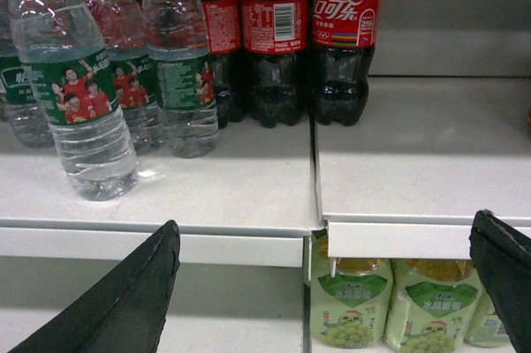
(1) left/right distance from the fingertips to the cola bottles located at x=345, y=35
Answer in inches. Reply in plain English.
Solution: With respect to the gripper tips, the lateral displacement of the cola bottles located at x=345, y=35 is 1.9 inches to the right.
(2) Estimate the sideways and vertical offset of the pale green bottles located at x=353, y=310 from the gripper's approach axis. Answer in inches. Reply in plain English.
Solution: To line the gripper up with the pale green bottles located at x=353, y=310 in its own frame, it should move 2.6 inches to the right and 12.2 inches down.
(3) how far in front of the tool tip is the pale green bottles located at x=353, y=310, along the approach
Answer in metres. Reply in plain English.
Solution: The pale green bottles located at x=353, y=310 lies ahead of the gripper tips, along the gripper axis, by 0.194 metres.
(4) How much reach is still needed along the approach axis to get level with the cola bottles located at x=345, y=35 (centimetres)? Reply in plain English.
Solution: Counting only the direction the gripper points, the cola bottles located at x=345, y=35 is ahead of the jaw tips by 32.9 centimetres.
